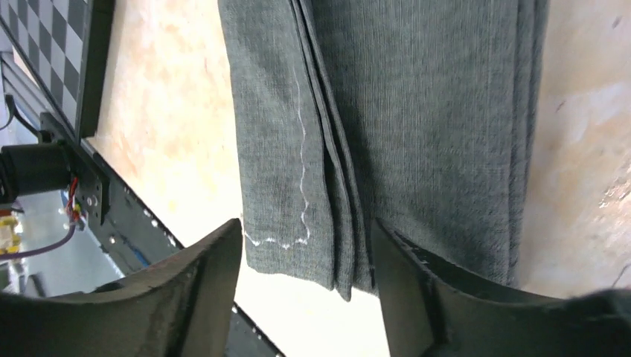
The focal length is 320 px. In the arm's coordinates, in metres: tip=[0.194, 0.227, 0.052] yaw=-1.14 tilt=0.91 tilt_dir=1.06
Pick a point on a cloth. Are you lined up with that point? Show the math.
Cloth: at (386, 85)
Where the gripper would land if lowered straight down: (332, 214)
Offset right in the picture ~ 0.023 m
Offset up in the picture ~ 0.063 m
Picture right, in the arm's axes = (cos(yaw), sin(yaw)) = (cos(-1.14), sin(-1.14)) = (0.418, -0.909)
Picture up, in the arm's axes = (-sin(yaw), cos(yaw)) = (0.909, 0.418)
Move = offset right * picture right + offset up * picture up = 0.023 * (0.418, -0.909) + 0.063 * (0.909, 0.418) = (0.067, 0.005) m
New position = tip + move = (0.194, 0.227) + (0.067, 0.005) = (0.261, 0.232) m
Length of the move = sqrt(0.067**2 + 0.005**2) = 0.067 m
Lined up (within 0.02 m)? 0.067 >= 0.02, so no
